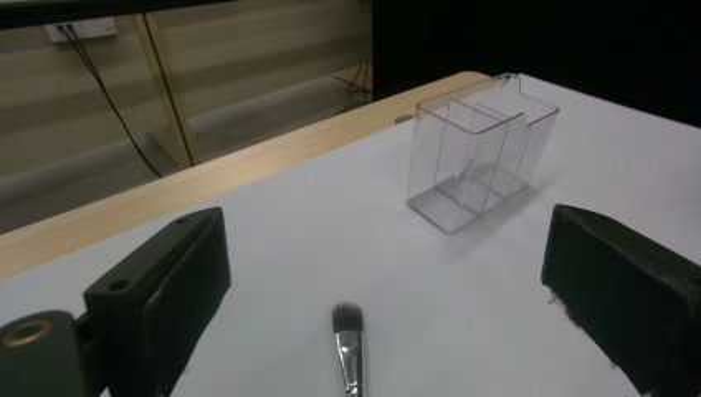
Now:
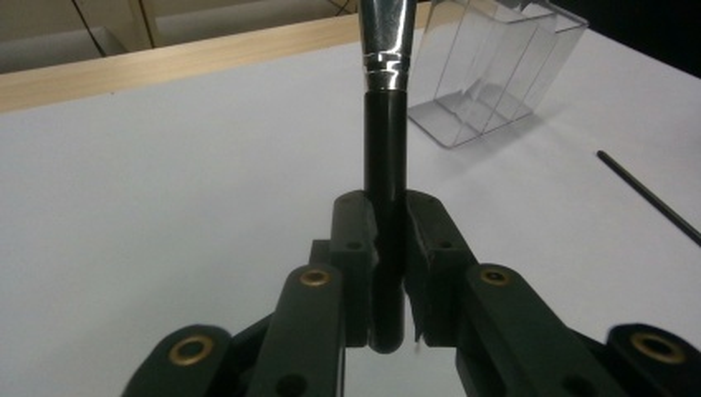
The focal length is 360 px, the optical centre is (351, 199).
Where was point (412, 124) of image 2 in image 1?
[416, 215]
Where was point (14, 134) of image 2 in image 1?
[85, 267]
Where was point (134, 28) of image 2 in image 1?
[170, 132]
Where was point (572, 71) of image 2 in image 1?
[564, 137]
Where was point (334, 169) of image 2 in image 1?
[349, 267]
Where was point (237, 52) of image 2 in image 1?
[259, 161]
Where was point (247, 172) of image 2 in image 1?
[273, 279]
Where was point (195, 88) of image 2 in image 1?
[226, 204]
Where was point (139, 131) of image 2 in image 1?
hidden
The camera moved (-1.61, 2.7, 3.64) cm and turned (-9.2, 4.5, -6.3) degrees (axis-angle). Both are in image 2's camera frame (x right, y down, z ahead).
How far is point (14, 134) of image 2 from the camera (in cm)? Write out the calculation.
In image 1: (85, 267)
Lens distortion: small
With the camera's turn undone = (85, 267) rotated by (9.2, -4.5, 6.3) degrees = (39, 178)
Disparity in y = 178 - 134 = 44 px
Pixels from centre = 178 - 199 = -21 px
Depth = (focal length * move down - pixels from centre * move ahead) / disparity = (360 * 2.7 - (-21) * 3.64) / 44 = (972 - (-76.44)) / 44 = 1048.44 / 44 = 23.8 cm
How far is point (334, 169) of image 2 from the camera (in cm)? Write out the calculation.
In image 1: (349, 267)
Lens distortion: small
With the camera's turn undone = (349, 267) rotated by (9.2, -4.5, 6.3) degrees = (317, 206)
Disparity in y = 206 - 169 = 37 px
Pixels from centre = 206 - 199 = 7 px
Depth = (focal length * move down - pixels from centre * move ahead) / disparity = (360 * 2.7 - 7 * 3.64) / 37 = (972 - 25.48) / 37 = 946.52 / 37 = 25.6 cm
